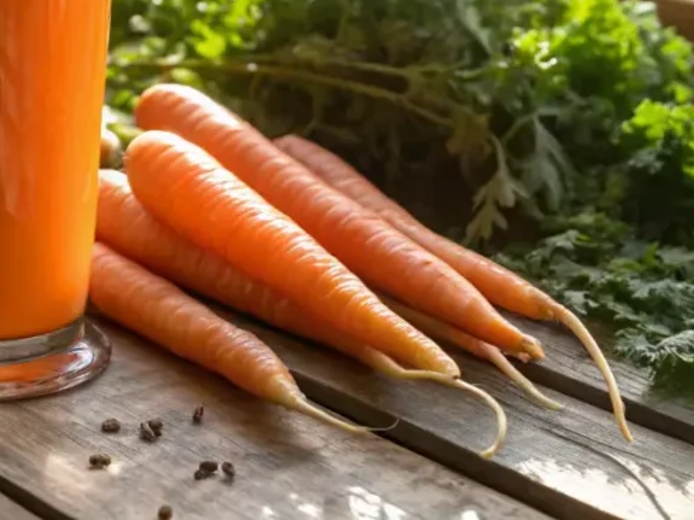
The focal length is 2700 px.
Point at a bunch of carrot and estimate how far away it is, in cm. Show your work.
Pixel: (295, 260)
Edge pixels: (103, 185), (617, 391)
Size in the image = √((617 - 103)² + (391 - 185)²) = 554 px
Actual size ≈ 14.9 cm
Depth = focal length · actual size / size in the image = 2700 · 14.9 / 554 = 72.6 cm
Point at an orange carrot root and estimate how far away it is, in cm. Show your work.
Pixel: (327, 213)
Edge pixels: (147, 91), (539, 353)
Size in the image = √((539 - 147)² + (353 - 91)²) = 471 px
Actual size ≈ 13.0 cm
Depth = focal length · actual size / size in the image = 2700 · 13.0 / 471 = 74.5 cm
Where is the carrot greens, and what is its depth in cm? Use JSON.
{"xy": [481, 107], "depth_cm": 77.4}
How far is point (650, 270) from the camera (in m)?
0.733
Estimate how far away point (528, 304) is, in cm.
71.0
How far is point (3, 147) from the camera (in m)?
0.679
